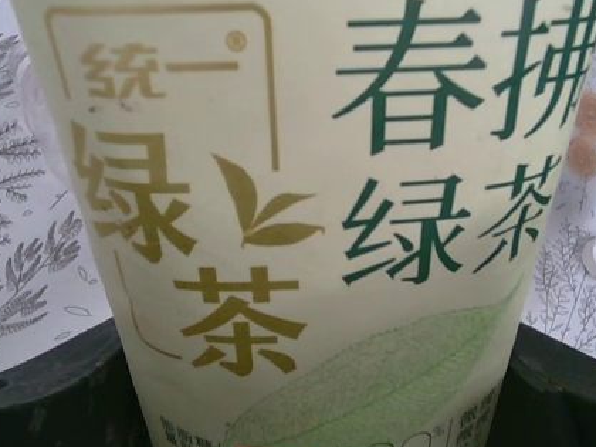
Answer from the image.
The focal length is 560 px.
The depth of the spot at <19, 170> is 11.8 inches.
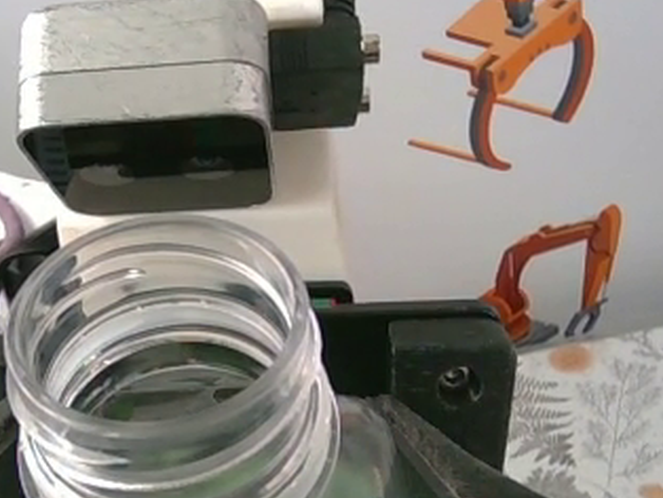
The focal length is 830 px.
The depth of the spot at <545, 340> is 37.3 inches.
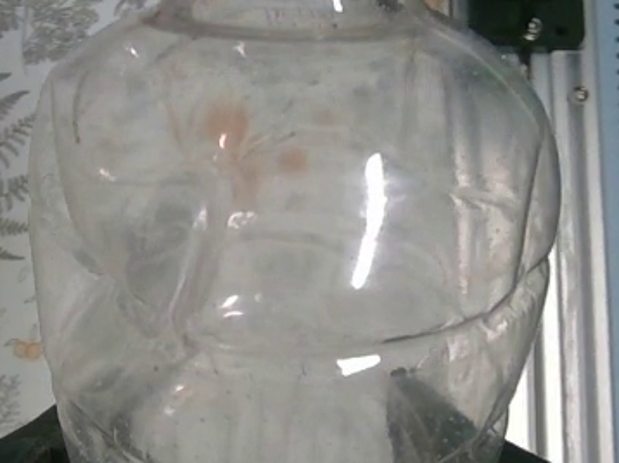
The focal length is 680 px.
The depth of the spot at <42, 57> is 17.4 inches.
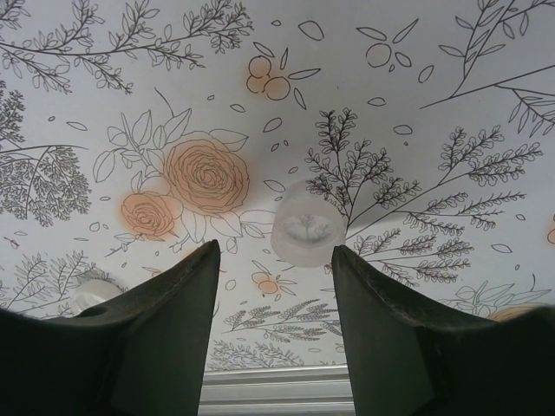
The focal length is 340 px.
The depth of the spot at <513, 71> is 4.4 inches.
